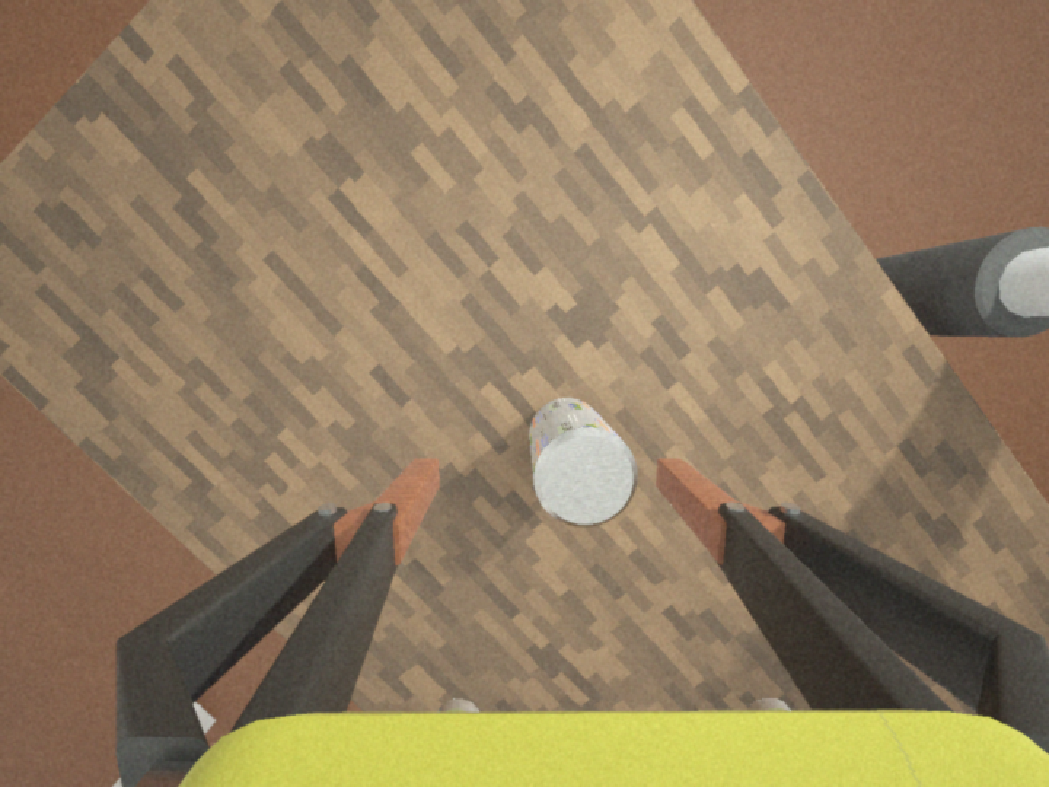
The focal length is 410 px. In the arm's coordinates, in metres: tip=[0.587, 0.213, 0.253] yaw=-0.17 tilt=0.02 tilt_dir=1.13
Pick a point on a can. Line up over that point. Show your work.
Can: pixel (580, 464)
Spot straight below the gripper: (532, 392)
Error right in the image ≈ 0.027 m
Error up in the image ≈ -0.027 m
Image right, in the arm's axes = (cos(yaw), sin(yaw)) = (cos(-0.17), sin(-0.17)) = (0.986, -0.169)
Image up, in the arm's axes = (-sin(yaw), cos(yaw)) = (0.169, 0.986)
Move = error right × image right + error up × image up = 0.027 × (0.986, -0.169) + (-0.027) × (0.169, 0.986) = (0.022, -0.031) m
Goal = tip + move = (0.587, 0.213) + (0.022, -0.031) = (0.609, 0.182) m
Distance to move = √(0.022² + (-0.031)²) = 0.038 m
Lined up before the move (within 0.02 m)? 0.038 ≥ 0.02, so no
